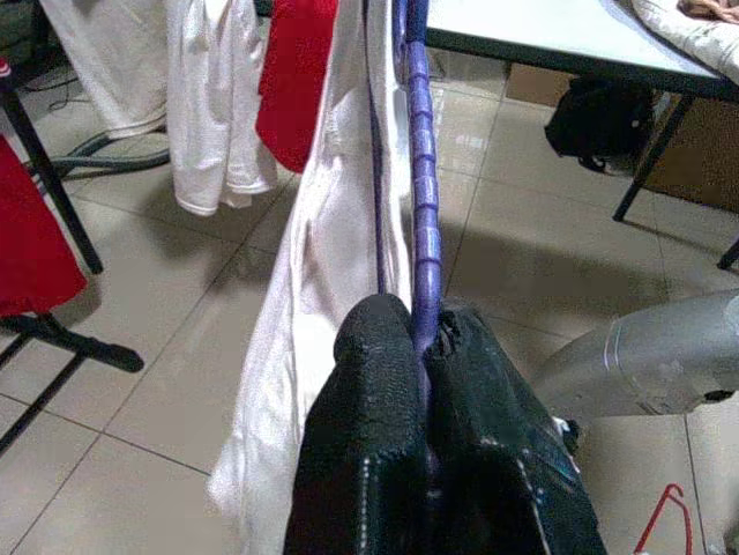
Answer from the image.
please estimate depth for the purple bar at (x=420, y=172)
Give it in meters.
~0.097 m

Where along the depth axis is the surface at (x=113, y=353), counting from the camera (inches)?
~37.7 in

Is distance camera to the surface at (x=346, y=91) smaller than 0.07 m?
nope

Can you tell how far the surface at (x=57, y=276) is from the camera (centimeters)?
~83.2 cm

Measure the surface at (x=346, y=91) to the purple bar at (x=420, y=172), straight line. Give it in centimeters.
~9.6 cm

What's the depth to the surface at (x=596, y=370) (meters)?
~0.473 m

